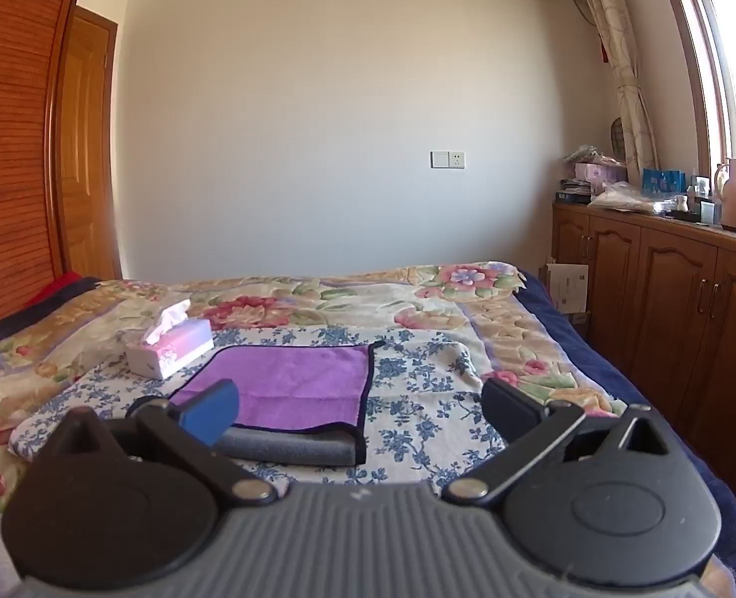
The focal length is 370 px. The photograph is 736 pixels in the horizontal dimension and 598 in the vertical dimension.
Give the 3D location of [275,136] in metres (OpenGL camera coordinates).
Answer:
(-0.454, 0.802, -1.652)

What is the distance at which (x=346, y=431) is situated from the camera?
360 millimetres

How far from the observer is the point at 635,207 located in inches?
40.59

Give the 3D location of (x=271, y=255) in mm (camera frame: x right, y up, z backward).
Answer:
(-493, 224, -1836)

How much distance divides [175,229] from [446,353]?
176.6 cm

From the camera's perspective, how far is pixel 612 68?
117.7cm

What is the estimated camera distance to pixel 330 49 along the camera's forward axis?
1.514 meters

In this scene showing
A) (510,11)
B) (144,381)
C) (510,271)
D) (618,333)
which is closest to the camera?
(144,381)

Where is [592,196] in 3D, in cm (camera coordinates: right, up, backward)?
(99.5, 45.0, -136.3)

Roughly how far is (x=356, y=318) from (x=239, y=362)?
1.031ft

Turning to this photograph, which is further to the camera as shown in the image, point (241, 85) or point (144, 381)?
point (241, 85)

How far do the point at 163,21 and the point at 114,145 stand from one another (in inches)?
31.66

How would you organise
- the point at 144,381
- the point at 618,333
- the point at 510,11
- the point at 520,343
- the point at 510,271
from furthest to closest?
the point at 510,11
the point at 618,333
the point at 510,271
the point at 520,343
the point at 144,381

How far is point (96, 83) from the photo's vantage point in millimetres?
1371

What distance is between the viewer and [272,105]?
5.262 feet

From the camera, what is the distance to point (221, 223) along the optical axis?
178.8cm

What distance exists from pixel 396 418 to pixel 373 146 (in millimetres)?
1519

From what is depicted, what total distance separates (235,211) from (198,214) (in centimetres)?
22.5

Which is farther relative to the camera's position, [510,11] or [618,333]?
[510,11]

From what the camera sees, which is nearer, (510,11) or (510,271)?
(510,271)

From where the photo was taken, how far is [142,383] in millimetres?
496

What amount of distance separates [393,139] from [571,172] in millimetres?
923

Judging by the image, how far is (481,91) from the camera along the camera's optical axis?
155.8 cm
